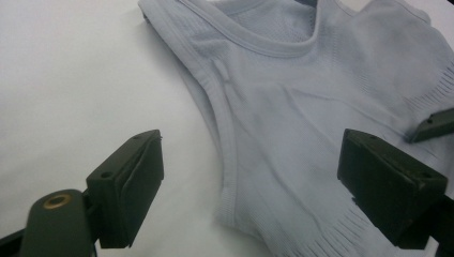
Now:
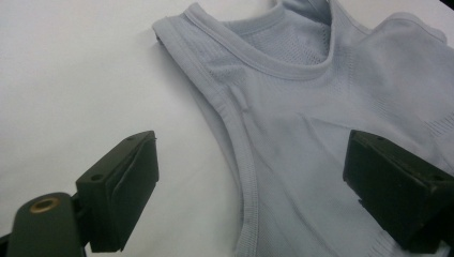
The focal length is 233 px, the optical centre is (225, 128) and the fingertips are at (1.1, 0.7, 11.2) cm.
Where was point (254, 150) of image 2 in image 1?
[234, 117]
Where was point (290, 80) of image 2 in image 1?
[274, 57]
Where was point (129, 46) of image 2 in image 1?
[116, 24]
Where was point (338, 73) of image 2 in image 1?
[323, 52]
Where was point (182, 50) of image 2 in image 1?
[166, 25]
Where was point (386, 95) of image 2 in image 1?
[367, 72]
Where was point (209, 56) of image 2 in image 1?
[193, 30]
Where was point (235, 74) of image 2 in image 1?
[218, 48]
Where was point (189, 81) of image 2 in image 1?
[173, 55]
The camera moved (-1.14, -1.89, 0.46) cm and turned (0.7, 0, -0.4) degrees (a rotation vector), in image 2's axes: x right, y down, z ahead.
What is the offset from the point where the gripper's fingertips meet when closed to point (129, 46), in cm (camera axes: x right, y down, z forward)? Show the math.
Match in image 1: (116, 24)
Lens distortion: small
With the camera's turn undone = (116, 24) rotated by (-0.7, 0, 0.4) degrees = (117, 27)
Disparity in y = 27 - 46 = -19 px
Pixels from centre = 27 - 128 = -101 px
Depth = (focal length × move down - pixels from centre × move ahead) / disparity = (233 × (-1.89) - (-101) × 0.46) / (-19) = (-440.37 - (-46.46)) / (-19) = -393.91 / (-19) = 20.7 cm
Right of the camera ≈ -8.7 cm
Down from the camera ≈ -7.3 cm
From the fingertips = (right, down, depth) - fingertips = (-8.7, -7.3, 20.7) - (1.1, 0.7, 11.2) = (-9.8, -8.0, 9.5) cm
Between the fingers? no
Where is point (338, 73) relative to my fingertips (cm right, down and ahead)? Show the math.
Match in image 1: (323, 52)
Lens distortion: small
With the camera's turn undone = (323, 52) rotated by (-0.7, 0, 0.4) degrees = (323, 56)
Disparity in y = 56 - 73 = -17 px
Pixels from centre = 56 - 128 = -72 px
Depth = (focal length × move down - pixels from centre × move ahead) / disparity = (233 × (-1.89) - (-72) × 0.46) / (-17) = (-440.37 - (-33.12)) / (-17) = -407.25 / (-17) = 24.0 cm
Right of the camera = (x - centre x) × depth / focal length = (338 - 225) × 24.0 / 233 = 11.6 cm
Down from the camera = (y - centre y) × depth / focal length = (73 - 128) × 24.0 / 233 = -5.7 cm
From the fingertips = (right, down, depth) - fingertips = (11.6, -5.7, 24.0) - (1.1, 0.7, 11.2) = (10.5, -6.4, 12.8) cm
Between the fingers? no
